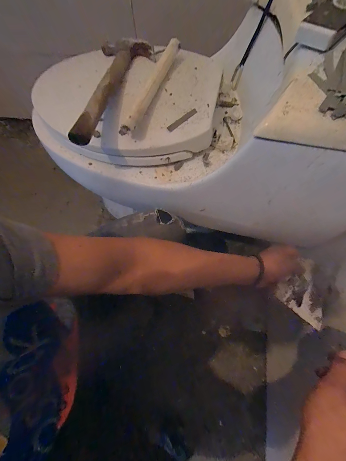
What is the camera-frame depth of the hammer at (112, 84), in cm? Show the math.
Opposite edges: (145, 40), (71, 142)
Real span across the line of sight ≈ 23.7 cm
Span in the image = √((145 − 71)² + (142 − 40)²) = 126 px
Focal length ≈ 200 px
Depth = focal length × real span ÷ span in the image = 200 × 23.7 ÷ 126 = 37.6 cm
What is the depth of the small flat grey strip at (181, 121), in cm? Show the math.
Opposite edges: (167, 130), (196, 109)
Real span across the line of sight ≈ 6.8 cm
Span in the image = √((196 − 167)² + (130 − 109)²) = 36 px
Depth = focal length × real span ÷ span in the image = 200 × 6.8 ÷ 36 = 37.8 cm
